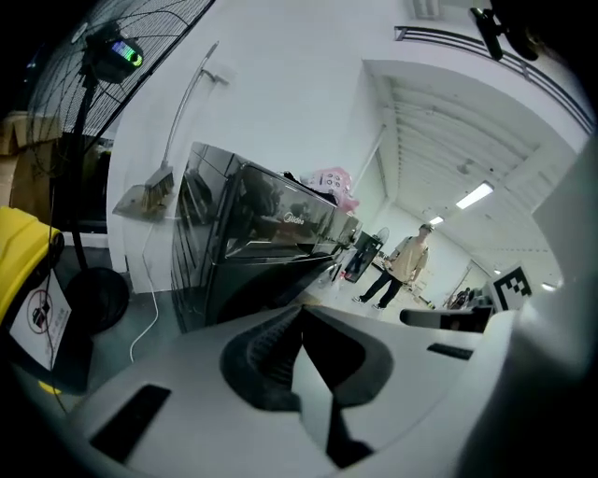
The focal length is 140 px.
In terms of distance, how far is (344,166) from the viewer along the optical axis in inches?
60.89

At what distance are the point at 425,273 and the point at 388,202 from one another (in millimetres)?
2918

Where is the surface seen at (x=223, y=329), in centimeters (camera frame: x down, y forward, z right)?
(5.1, 6.5, -4.2)

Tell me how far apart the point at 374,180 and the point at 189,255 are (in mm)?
3520

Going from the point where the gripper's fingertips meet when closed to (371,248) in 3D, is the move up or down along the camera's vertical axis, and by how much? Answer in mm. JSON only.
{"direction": "down", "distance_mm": 174}

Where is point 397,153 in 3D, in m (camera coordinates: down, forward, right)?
(-1.750, 2.316, 2.036)

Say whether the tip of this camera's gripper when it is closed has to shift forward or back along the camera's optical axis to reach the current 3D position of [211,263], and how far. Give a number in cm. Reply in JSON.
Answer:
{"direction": "forward", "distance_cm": 6.1}

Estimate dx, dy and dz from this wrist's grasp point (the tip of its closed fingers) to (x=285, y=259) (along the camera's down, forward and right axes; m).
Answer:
(-0.013, 0.153, -0.034)

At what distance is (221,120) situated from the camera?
54.2 centimetres

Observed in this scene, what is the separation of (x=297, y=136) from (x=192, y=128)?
693mm

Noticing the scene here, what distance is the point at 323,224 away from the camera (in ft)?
0.970

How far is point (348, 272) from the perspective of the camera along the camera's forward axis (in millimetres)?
2842

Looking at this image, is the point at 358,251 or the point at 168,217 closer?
the point at 168,217

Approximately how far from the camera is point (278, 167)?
3.160 ft

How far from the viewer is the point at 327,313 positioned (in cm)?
9.2

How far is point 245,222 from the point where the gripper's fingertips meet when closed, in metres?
0.120

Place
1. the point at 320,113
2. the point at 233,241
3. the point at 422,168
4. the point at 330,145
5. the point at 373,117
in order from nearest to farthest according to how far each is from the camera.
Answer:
1. the point at 233,241
2. the point at 320,113
3. the point at 330,145
4. the point at 373,117
5. the point at 422,168

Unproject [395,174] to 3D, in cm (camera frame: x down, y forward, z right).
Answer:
(-167.3, 309.3, 252.7)

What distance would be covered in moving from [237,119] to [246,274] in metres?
0.829

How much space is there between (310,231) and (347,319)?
20.5 centimetres

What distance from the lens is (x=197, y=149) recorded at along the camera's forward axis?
292 mm

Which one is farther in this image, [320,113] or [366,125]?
[366,125]

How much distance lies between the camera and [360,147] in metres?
1.541

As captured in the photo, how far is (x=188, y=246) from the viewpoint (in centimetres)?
25.7

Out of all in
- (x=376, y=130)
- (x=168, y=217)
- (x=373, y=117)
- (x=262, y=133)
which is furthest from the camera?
(x=376, y=130)

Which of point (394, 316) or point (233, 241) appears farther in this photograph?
point (394, 316)

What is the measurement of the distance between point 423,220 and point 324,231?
5.802 meters
